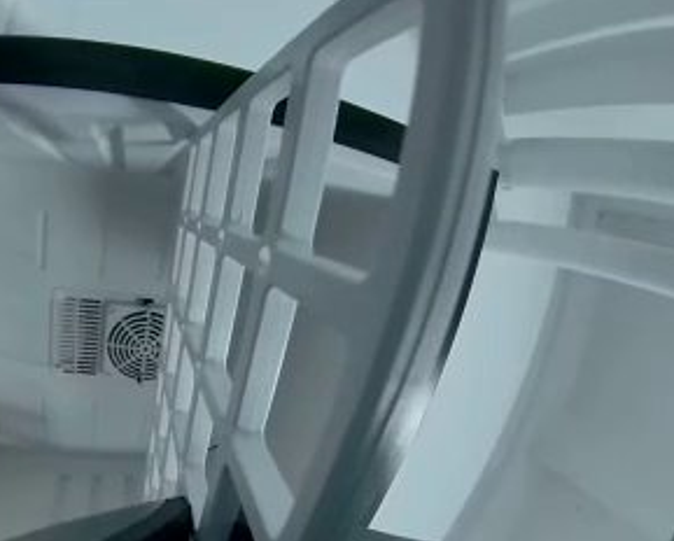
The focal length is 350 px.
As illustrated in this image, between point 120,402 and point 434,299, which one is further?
point 120,402

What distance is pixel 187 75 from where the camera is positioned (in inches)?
5.09

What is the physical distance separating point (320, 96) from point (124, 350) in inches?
13.57

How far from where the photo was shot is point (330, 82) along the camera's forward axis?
76 mm

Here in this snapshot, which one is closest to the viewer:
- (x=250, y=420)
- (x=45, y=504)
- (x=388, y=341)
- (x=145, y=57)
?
(x=388, y=341)

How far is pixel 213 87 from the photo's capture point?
135mm

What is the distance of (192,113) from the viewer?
0.14 meters

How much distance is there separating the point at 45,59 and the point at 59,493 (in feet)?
1.34

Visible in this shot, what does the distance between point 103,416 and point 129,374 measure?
0.07m

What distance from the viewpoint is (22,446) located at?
263 mm

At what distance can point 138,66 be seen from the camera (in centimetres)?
11.8

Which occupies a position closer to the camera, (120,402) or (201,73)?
(201,73)

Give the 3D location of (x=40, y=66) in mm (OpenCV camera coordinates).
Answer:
(-105, -87, 97)

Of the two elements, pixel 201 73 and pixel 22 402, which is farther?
pixel 22 402

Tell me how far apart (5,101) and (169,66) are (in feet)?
0.25

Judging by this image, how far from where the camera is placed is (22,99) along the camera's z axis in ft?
0.35

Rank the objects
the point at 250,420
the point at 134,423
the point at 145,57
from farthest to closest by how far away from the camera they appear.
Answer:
the point at 134,423 → the point at 145,57 → the point at 250,420

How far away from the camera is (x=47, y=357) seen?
0.893 feet

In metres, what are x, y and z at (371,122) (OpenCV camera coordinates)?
(0.019, -0.070, 0.172)

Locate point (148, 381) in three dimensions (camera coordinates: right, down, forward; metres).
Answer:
(-0.203, 0.122, 0.334)

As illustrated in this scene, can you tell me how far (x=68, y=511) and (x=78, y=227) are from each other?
0.31 metres

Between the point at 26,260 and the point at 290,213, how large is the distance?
32.8 cm

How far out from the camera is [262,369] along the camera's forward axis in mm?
82
